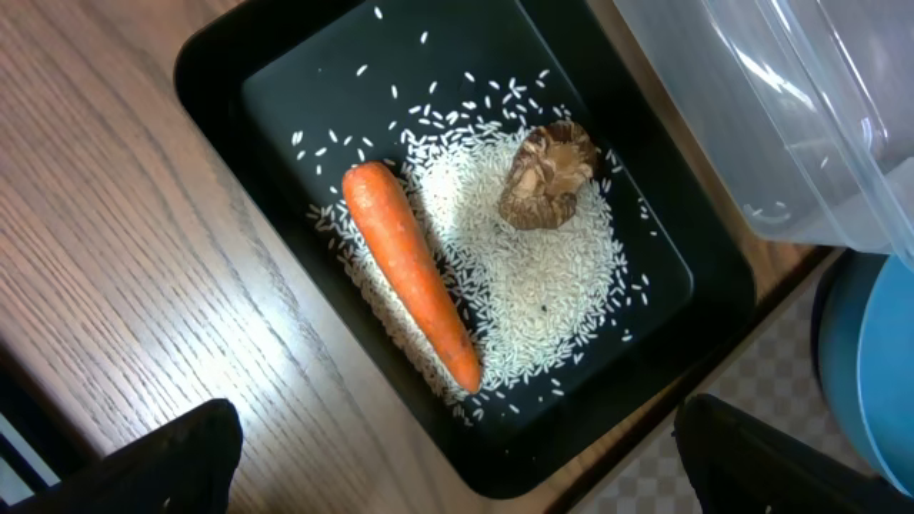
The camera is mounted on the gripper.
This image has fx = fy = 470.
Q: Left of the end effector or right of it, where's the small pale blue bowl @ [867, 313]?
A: right
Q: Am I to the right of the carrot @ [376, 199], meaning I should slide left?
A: yes
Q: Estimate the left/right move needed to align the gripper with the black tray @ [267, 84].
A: left 4.0in
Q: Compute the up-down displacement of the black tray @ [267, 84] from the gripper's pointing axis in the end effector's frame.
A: up 1.8in
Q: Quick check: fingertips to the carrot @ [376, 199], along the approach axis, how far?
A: 5.7in
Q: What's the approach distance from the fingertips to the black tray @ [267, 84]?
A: 7.5in
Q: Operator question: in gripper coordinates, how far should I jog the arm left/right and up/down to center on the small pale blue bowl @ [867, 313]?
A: right 8.7in / down 2.5in
